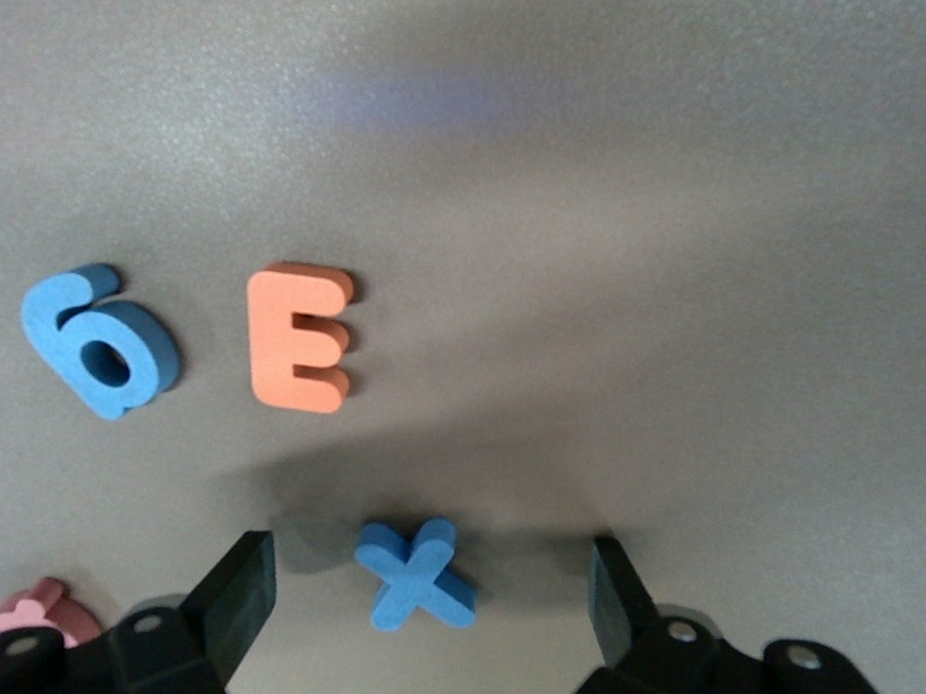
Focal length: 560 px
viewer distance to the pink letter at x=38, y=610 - 161 mm
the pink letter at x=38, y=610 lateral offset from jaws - left: 113 mm
